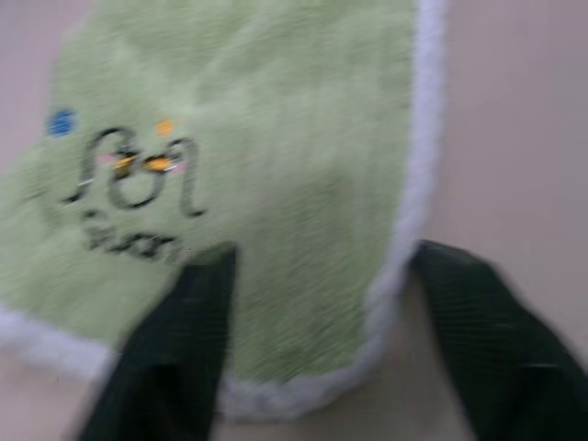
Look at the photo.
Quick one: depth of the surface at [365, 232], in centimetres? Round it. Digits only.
10
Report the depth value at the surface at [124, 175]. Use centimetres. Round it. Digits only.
14
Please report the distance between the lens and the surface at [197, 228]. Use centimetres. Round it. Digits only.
12
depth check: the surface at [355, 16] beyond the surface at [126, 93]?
Nope.
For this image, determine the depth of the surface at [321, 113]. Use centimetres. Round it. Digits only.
11
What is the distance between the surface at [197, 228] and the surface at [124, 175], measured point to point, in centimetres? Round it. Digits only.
4
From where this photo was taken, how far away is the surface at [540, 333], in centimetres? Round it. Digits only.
7
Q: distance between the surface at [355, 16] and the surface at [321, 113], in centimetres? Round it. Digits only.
4
